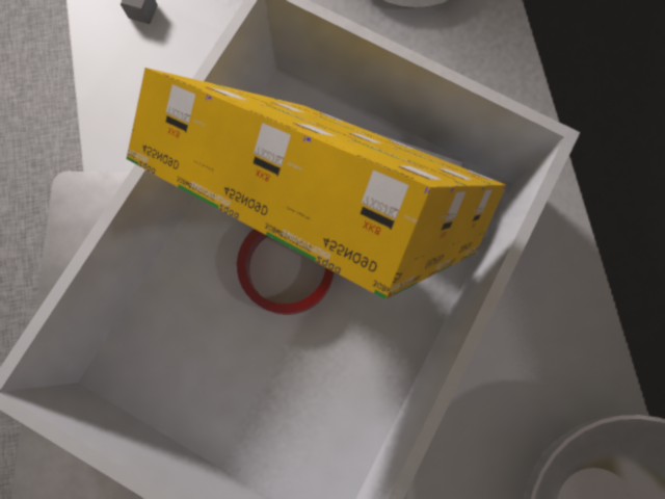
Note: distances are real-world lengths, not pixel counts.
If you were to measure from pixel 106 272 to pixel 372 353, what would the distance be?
251 mm

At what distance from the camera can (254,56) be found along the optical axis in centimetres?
48.2

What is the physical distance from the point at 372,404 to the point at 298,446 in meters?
0.08

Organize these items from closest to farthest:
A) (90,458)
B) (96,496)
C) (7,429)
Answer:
(90,458)
(96,496)
(7,429)

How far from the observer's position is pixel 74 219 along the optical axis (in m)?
0.52

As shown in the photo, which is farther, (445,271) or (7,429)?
(7,429)

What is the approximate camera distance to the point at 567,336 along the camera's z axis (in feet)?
1.62

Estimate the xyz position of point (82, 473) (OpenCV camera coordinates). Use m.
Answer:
(-0.231, 0.207, 0.467)

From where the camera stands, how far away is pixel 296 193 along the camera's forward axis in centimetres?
24.6

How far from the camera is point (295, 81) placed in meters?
0.55

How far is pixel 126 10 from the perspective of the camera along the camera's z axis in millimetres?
547

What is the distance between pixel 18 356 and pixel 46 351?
0.03m

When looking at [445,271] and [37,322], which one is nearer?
[37,322]

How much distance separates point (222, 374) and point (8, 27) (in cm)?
153.7

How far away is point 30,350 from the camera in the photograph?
0.38 meters

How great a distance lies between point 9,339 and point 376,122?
1236 millimetres

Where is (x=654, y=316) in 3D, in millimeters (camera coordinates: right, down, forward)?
(455, 95, 713)

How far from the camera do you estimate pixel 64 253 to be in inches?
20.03

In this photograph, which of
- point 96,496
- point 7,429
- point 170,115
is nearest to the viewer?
point 170,115

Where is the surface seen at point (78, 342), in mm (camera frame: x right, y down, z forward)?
(-222, 81, 441)

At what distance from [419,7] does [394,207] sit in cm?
43.4

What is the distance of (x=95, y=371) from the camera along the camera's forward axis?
48.3 cm

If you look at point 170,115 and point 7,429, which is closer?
point 170,115
